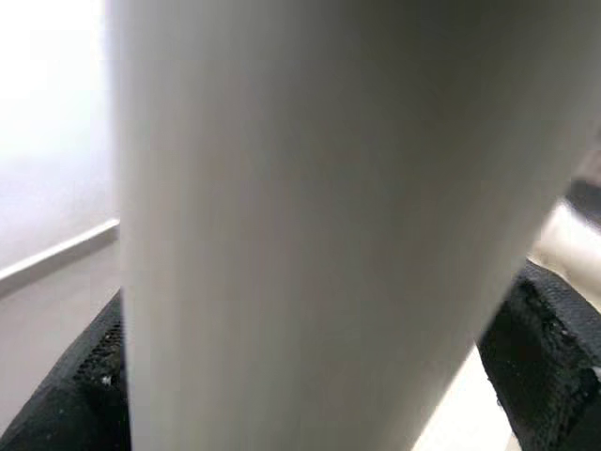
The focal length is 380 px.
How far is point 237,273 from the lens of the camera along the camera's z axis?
0.143ft

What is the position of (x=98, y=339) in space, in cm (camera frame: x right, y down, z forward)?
(-3.4, 2.0, 6.2)

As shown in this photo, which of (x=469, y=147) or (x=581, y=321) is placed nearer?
(x=469, y=147)

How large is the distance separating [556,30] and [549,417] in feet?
0.192

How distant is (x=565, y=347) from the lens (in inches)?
2.42

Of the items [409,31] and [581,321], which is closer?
[409,31]

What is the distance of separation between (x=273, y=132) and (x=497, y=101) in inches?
0.94

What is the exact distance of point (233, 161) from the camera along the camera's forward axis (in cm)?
4.0

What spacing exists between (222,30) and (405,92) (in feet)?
0.067

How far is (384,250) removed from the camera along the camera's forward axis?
0.132ft

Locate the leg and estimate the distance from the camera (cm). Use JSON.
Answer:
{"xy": [318, 188], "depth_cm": 3.8}

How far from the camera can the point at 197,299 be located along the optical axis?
0.047 m

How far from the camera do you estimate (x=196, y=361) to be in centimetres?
4.9

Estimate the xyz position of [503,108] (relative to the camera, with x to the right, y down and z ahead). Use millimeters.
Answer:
(22, -12, 40)

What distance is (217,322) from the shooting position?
4.6 centimetres

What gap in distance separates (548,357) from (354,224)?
0.050m

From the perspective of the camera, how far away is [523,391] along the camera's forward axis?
0.226ft

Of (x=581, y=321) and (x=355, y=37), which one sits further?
(x=581, y=321)
